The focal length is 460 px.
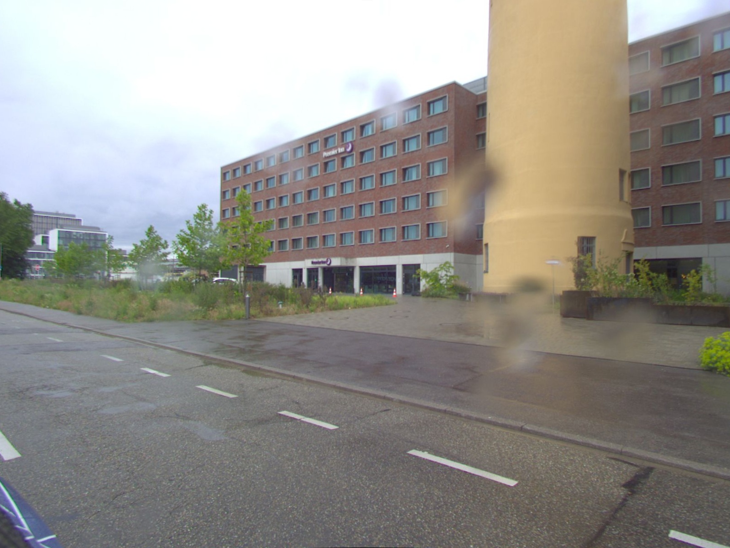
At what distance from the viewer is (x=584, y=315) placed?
16.2 meters

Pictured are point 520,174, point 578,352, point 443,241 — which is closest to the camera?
point 578,352

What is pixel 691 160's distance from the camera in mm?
33318

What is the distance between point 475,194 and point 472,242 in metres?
4.75

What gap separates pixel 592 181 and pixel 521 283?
6761mm

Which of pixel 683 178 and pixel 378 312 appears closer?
pixel 378 312

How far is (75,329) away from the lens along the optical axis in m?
12.8

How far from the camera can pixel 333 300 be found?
2134cm

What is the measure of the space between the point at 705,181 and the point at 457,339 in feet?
105

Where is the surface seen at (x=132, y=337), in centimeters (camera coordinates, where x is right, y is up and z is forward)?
(-581, -154, 1147)

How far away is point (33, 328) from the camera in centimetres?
1307

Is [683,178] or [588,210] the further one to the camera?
[683,178]

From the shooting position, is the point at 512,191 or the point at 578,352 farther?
the point at 512,191

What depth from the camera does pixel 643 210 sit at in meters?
35.4

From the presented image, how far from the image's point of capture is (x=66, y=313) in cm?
1799

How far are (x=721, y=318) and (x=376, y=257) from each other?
126 ft

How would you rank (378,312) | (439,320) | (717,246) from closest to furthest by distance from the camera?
(439,320)
(378,312)
(717,246)

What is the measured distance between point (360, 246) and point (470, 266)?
1330 centimetres

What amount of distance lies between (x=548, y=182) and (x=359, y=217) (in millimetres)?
28635

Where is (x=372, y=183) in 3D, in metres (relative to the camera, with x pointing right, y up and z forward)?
(0.91, 9.82, 51.03)

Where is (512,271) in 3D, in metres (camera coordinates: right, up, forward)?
(8.79, 0.11, 27.01)

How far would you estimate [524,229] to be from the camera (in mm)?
26535

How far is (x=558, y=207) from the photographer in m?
25.6
